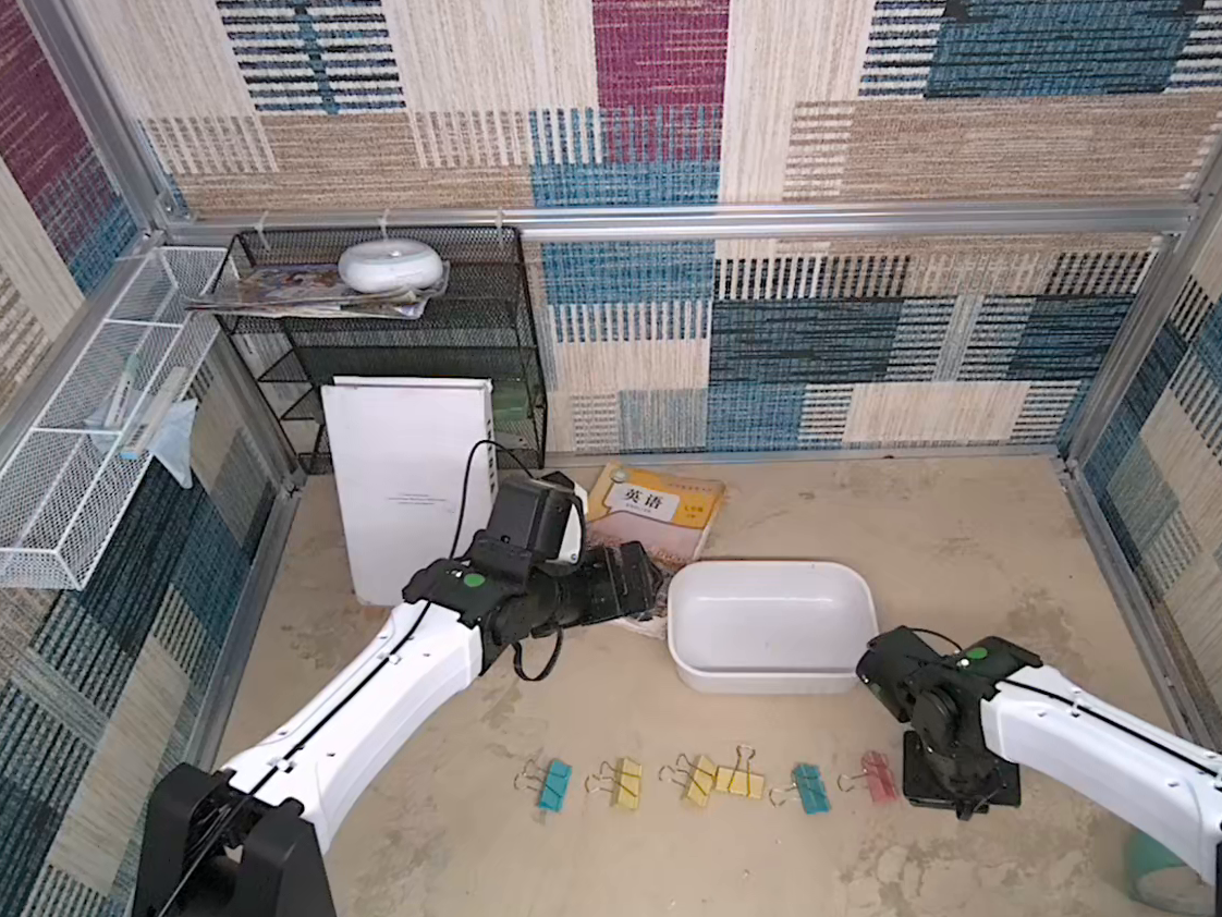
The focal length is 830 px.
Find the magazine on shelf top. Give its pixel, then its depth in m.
(318, 290), 0.920 m
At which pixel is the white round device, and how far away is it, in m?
(385, 266), 0.876 m
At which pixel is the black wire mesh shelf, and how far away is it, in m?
(478, 327), 1.100 m
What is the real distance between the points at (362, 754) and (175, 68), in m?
0.754
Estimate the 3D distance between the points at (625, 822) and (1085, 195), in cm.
88.8
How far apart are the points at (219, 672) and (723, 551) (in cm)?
67.6
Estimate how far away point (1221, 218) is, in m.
0.949
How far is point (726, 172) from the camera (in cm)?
93.4
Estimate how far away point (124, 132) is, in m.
0.861
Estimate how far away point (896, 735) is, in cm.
95.1
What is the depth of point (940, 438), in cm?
125.9
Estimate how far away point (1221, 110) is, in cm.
88.8
